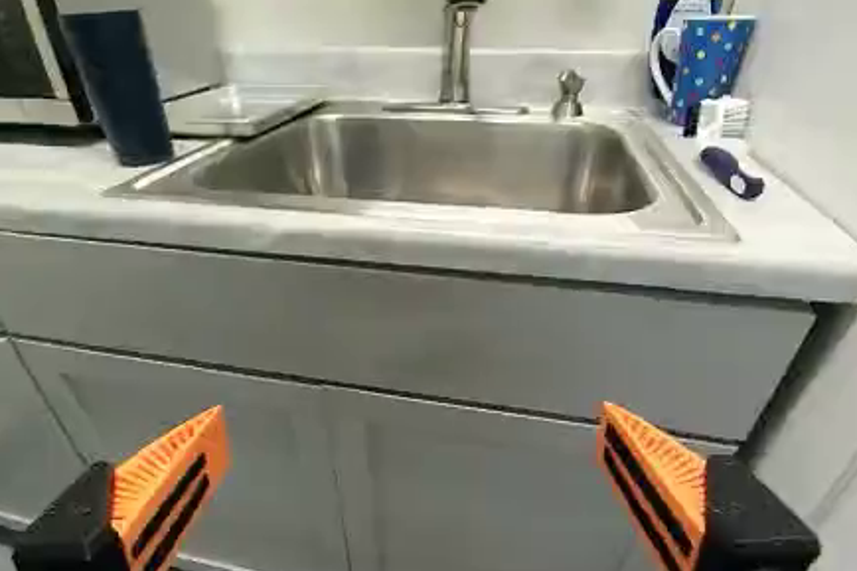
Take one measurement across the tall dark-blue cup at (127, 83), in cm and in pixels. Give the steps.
Actual size ≈ 7.5 cm
Opposite edges: (90, 94), (154, 77)
Size in pixels = √((154 − 90)² + (94 − 77)²) = 66 px
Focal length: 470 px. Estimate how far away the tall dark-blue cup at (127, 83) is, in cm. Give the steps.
Depth = focal length × actual size ÷ size in pixels = 470 × 7.5 ÷ 66 = 53.4 cm
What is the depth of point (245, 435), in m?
0.644
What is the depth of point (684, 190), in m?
0.483
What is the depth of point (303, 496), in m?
0.699
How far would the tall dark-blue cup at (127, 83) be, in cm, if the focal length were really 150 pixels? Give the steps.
Depth = focal length × actual size ÷ size in pixels = 150 × 7.5 ÷ 66 = 17.0 cm
